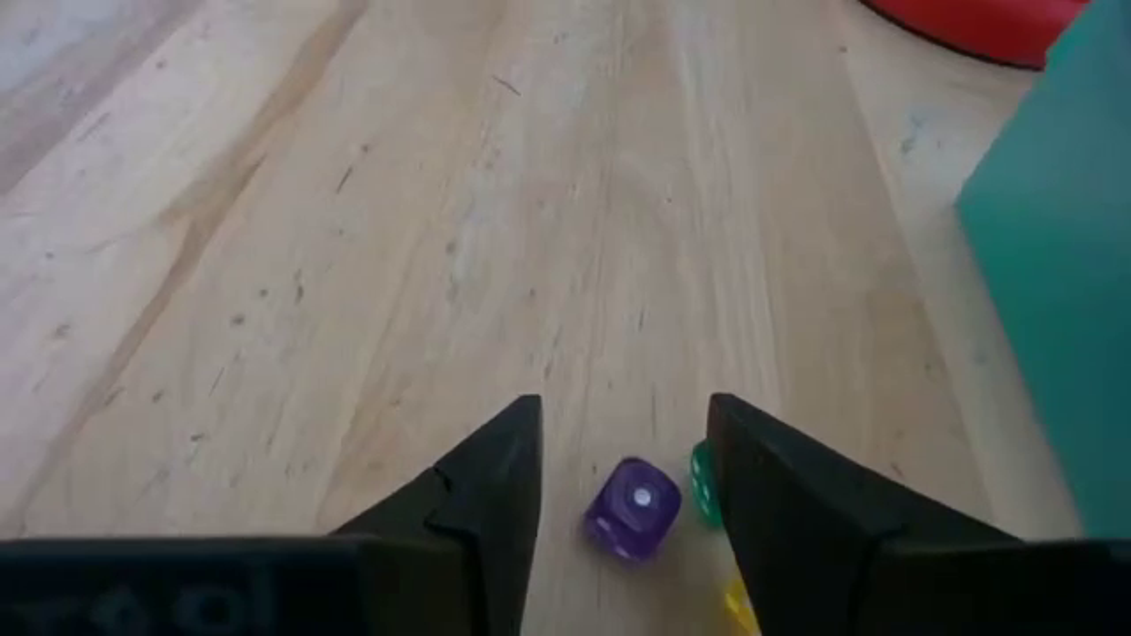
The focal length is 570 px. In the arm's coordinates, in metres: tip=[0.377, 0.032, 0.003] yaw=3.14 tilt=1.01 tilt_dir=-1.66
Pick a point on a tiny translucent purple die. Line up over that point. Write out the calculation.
Tiny translucent purple die: at (633, 509)
Spot straight below the gripper: (609, 447)
Offset right in the picture ≈ 0.002 m
Offset up in the picture ≈ -0.016 m
Picture right, in the arm's axes = (cos(yaw), sin(yaw)) = (cos(3.14), sin(3.14)) = (-1.000, 0.002)
Picture up, in the arm's axes = (-sin(yaw), cos(yaw)) = (-0.002, -1.000)
Move = offset right × picture right + offset up × picture up = 0.002 × (-1.000, 0.002) + (-0.016) × (-0.002, -1.000) = (-0.002, 0.016) m
New position = tip + move = (0.377, 0.032) + (-0.002, 0.016) = (0.375, 0.048) m
Length of the move = √((-0.002)² + 0.016²) = 0.016 m
Lined up to begin with (within 0.02 m)? 0.016 < 0.02, so yes
